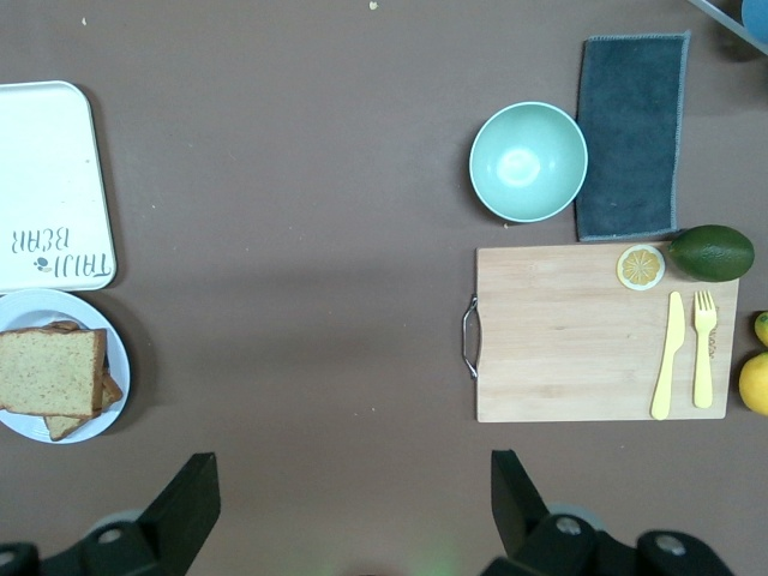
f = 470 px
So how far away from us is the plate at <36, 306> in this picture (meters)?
0.611 meters

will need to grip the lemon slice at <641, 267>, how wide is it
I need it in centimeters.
5.8 centimeters

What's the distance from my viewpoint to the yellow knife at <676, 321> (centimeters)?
59.1 centimeters

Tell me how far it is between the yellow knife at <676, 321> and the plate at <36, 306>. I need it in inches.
33.0 inches

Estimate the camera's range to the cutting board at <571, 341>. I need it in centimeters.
60.4 centimeters

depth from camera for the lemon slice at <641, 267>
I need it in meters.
0.580 meters

